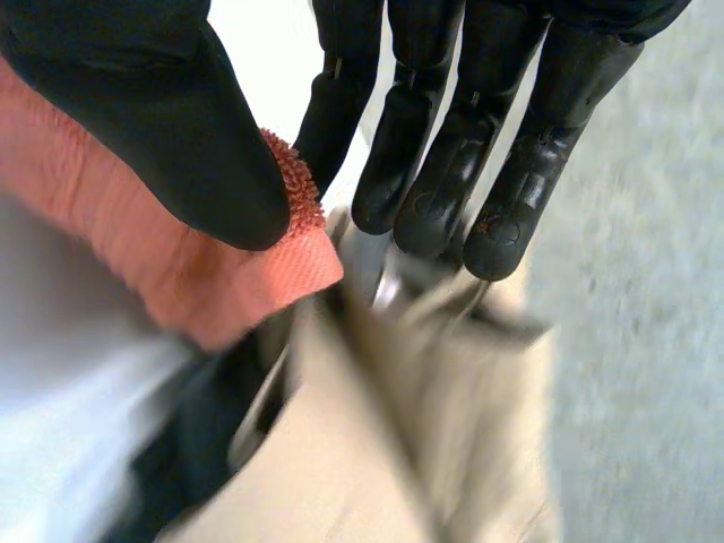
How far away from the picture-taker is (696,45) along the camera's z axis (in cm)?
45.5

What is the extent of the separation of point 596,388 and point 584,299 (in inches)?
5.22

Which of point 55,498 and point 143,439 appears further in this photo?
point 143,439

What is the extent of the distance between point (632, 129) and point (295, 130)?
375 mm

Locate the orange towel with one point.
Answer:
(137, 249)

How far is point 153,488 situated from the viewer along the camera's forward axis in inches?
6.70

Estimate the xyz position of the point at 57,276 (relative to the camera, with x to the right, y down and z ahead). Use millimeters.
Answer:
(-118, 3, 174)

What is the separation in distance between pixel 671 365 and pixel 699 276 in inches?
4.82

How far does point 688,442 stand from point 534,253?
329 millimetres

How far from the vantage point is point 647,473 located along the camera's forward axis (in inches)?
24.32

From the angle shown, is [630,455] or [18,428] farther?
[630,455]

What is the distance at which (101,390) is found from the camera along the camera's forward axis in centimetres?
17.6

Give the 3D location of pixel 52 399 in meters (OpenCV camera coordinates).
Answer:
(-0.110, 0.048, 0.159)

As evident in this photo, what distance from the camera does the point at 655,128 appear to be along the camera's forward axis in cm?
48.8

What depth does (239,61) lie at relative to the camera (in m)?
0.352

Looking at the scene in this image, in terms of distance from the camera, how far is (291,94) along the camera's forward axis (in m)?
0.424

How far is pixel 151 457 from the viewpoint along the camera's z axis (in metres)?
0.181
